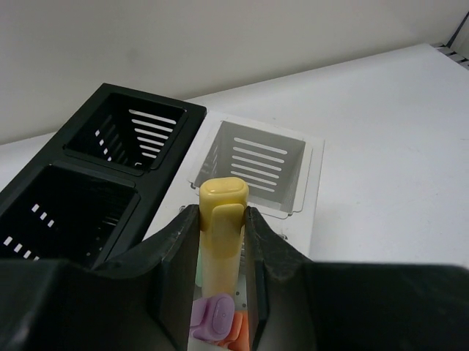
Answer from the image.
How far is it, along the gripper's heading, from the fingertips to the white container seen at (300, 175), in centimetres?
around 6 cm

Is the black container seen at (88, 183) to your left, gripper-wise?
yes

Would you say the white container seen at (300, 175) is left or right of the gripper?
right

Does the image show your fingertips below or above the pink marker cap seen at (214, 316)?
above

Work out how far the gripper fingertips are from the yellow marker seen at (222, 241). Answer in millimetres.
around 15 mm

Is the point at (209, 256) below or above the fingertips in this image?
below

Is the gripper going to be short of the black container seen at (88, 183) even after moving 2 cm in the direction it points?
yes

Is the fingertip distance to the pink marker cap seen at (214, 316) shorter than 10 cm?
yes

